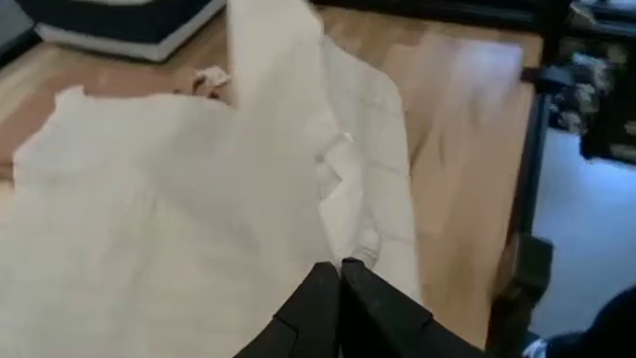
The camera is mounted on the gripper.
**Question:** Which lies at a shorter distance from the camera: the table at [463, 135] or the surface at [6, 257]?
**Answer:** surface at [6, 257]

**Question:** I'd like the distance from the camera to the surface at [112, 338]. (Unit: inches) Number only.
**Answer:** 13.3

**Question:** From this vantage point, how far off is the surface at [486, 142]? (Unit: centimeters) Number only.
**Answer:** 49.5

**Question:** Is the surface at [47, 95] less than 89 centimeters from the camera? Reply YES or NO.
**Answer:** YES.

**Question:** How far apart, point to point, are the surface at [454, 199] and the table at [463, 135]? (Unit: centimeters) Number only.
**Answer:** 9.7

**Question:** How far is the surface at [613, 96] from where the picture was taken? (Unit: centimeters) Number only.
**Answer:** 63.3

